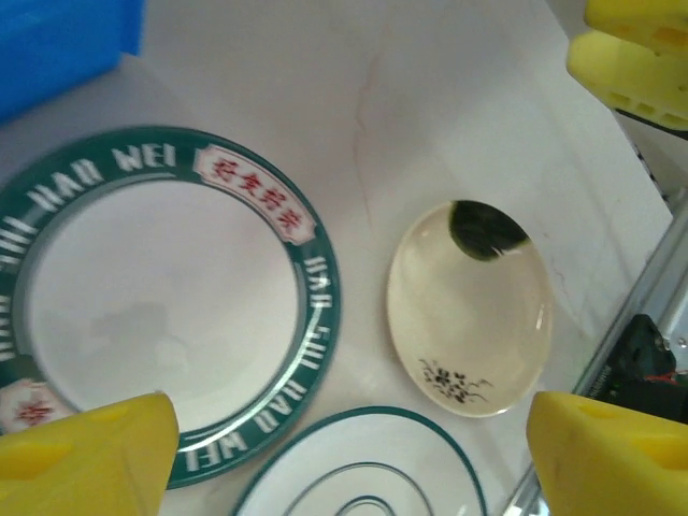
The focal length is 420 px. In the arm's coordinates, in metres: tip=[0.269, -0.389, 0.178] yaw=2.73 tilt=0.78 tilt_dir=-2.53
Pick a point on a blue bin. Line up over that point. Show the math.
Blue bin: at (58, 43)
Spot straight below the gripper: (222, 373)
Offset right in the picture ≈ -0.082 m
Offset up in the picture ≈ 0.138 m
Picture right, in the arm's axes = (cos(yaw), sin(yaw)) = (cos(2.73), sin(2.73)) = (-0.916, 0.400)
Picture up, in the arm's axes = (-sin(yaw), cos(yaw)) = (-0.400, -0.916)
Move = offset right × picture right + offset up × picture up = -0.082 × (-0.916, 0.400) + 0.138 × (-0.400, -0.916) = (0.020, -0.159) m
Target = tip + move = (0.269, -0.389) + (0.020, -0.159) = (0.289, -0.548) m
Length of the move = √(0.020² + (-0.159)²) = 0.160 m
Lined up already (within 0.02 m)? 0.160 ≥ 0.02, so no
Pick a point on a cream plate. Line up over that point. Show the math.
Cream plate: at (469, 317)
Spot straight below the gripper: (222, 373)
Offset right in the picture ≈ 0.179 m
Offset up in the picture ≈ 0.032 m
Picture right, in the arm's axes = (cos(yaw), sin(yaw)) = (cos(2.73), sin(2.73)) = (-0.916, 0.400)
Picture up, in the arm's axes = (-sin(yaw), cos(yaw)) = (-0.400, -0.916)
Move = offset right × picture right + offset up × picture up = 0.179 × (-0.916, 0.400) + 0.032 × (-0.400, -0.916) = (-0.177, 0.042) m
Target = tip + move = (0.269, -0.389) + (-0.177, 0.042) = (0.092, -0.347) m
Length of the move = √((-0.177)² + 0.042²) = 0.182 m
Lined up already (within 0.02 m)? 0.182 ≥ 0.02, so no
